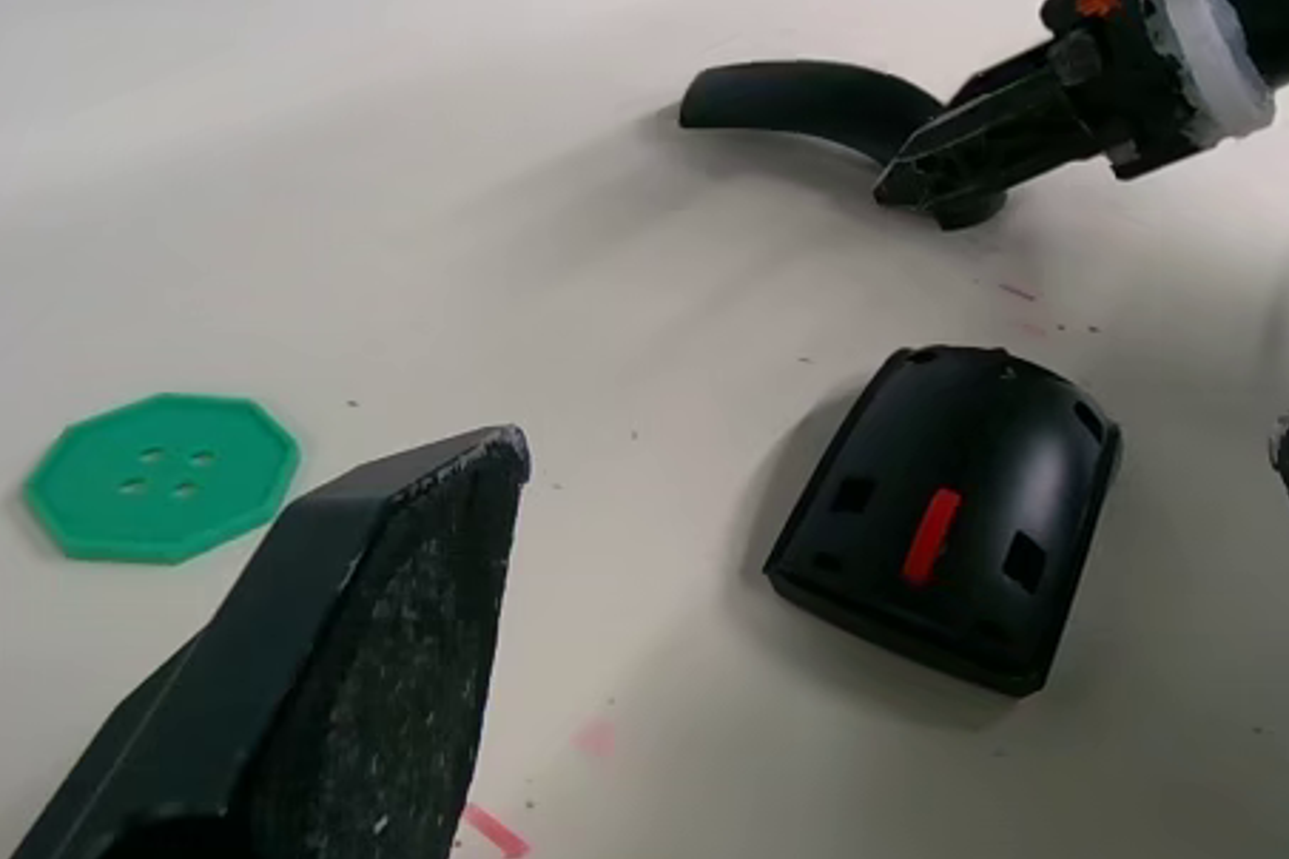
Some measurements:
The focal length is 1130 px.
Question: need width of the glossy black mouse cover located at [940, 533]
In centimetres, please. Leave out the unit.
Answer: 5.9

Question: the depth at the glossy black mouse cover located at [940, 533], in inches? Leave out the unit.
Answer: 8.8

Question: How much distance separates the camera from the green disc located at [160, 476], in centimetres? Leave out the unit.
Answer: 22.2

